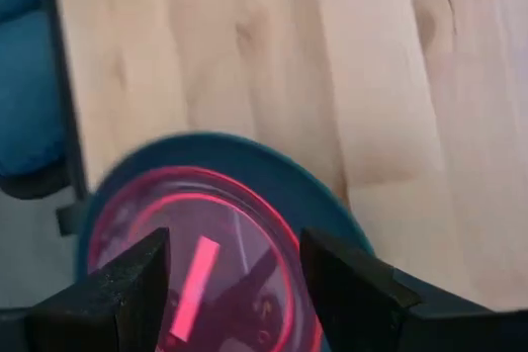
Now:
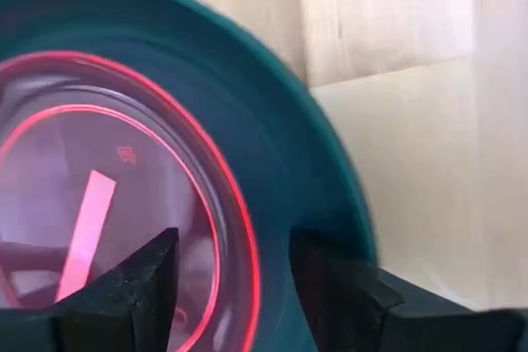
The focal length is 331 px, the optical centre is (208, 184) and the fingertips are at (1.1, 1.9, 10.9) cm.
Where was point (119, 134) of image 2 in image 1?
[218, 212]
